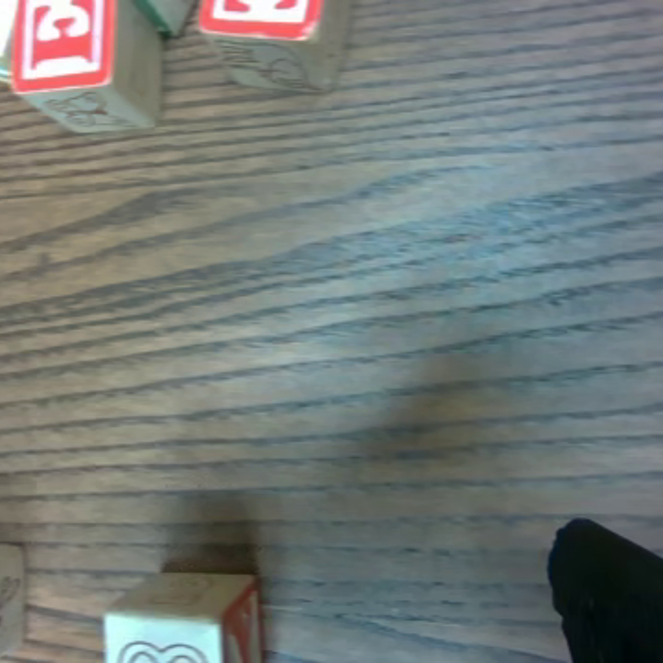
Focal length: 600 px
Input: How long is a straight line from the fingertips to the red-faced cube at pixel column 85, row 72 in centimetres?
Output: Around 12.6 cm
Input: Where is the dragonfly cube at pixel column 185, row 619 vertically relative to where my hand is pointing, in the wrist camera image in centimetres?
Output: Down by 4.8 cm
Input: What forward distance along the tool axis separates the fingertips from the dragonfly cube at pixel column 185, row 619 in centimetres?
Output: Around 2.6 cm
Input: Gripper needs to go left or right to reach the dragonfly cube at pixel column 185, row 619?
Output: Left
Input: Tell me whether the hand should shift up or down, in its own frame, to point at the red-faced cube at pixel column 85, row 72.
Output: Up
